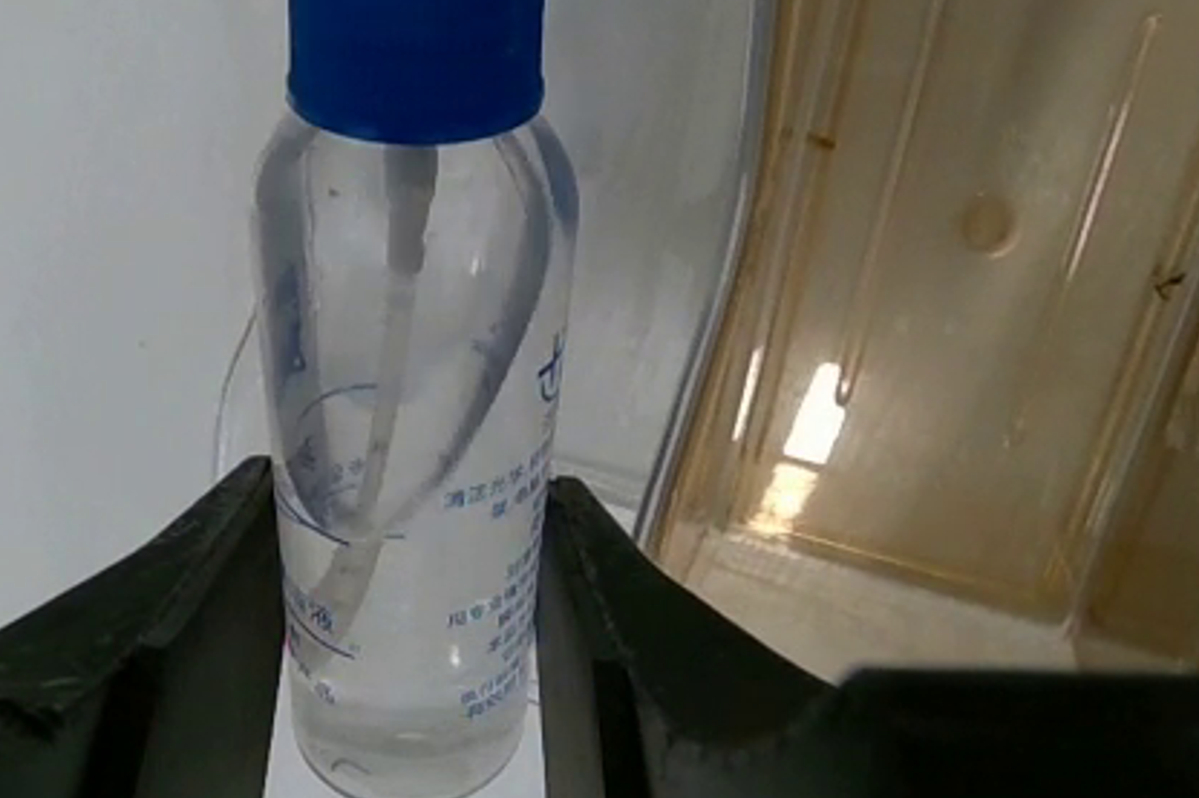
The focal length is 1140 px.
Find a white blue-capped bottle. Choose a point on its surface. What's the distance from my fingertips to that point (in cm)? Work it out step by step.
Where the fingertips would meet: pixel (412, 494), depth ≈ 14.9 cm
White blue-capped bottle: pixel (416, 214), depth ≈ 10.2 cm
Ahead = object depth - fingertip depth = 10.2 - 14.9 = -4.7 cm
Right of the fingertips ≈ 0.2 cm
Down from the fingertips ≈ -3.0 cm
Distance = sqrt(ahead^2 + right^2 + down^2) = sqrt((-4.7)^2 + 0.2^2 + (-3.0)^2) = 5.6 cm
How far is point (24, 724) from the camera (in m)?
0.065
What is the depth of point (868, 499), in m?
0.226
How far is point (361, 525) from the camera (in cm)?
11.9
